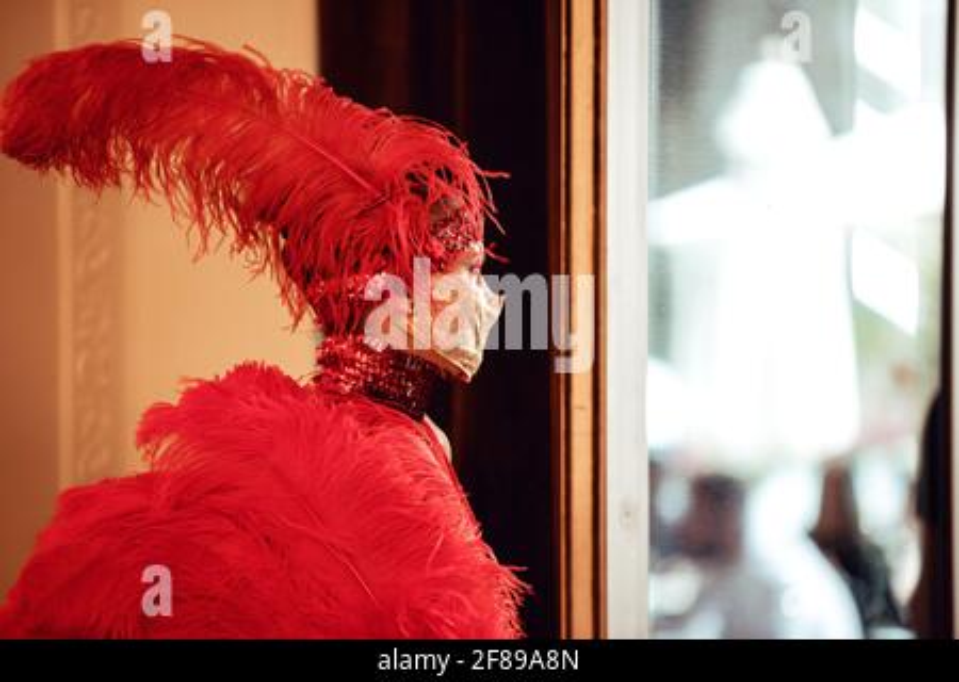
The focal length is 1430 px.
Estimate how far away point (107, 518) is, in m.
1.235
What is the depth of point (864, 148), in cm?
168.0
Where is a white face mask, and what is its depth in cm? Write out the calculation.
Location: (437, 316)
Edge pixels: (367, 318), (501, 310)
Size in the image = √((501 - 367)² + (318 - 310)²) = 134 px
True size ≈ 12.5 cm
Depth = focal length · true size / size in the image = 1430 · 12.5 / 134 = 133.4 cm
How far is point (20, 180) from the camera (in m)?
1.393
